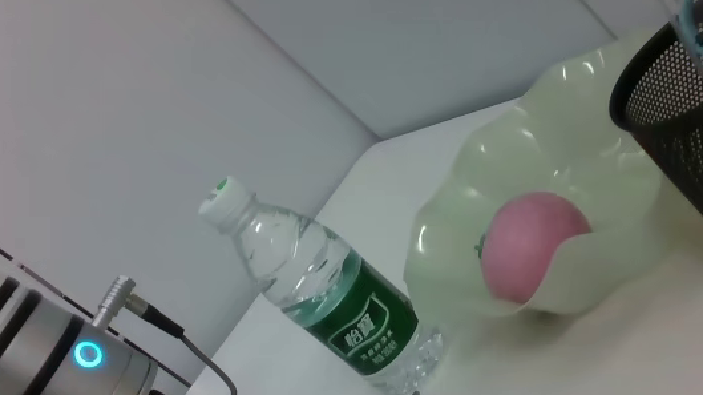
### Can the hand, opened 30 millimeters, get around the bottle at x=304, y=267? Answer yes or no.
no

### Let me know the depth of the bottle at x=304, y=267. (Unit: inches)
19.2 inches

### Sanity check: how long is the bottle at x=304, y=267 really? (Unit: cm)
18.0 centimeters

